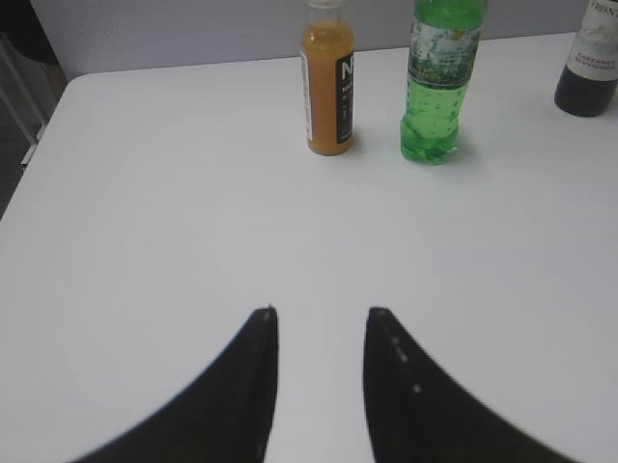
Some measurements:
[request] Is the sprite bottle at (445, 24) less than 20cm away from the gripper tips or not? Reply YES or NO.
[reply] NO
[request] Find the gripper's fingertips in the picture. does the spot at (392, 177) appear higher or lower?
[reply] higher
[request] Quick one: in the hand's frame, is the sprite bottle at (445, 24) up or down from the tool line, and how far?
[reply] up: 8.4cm
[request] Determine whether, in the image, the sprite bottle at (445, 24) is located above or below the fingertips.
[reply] above
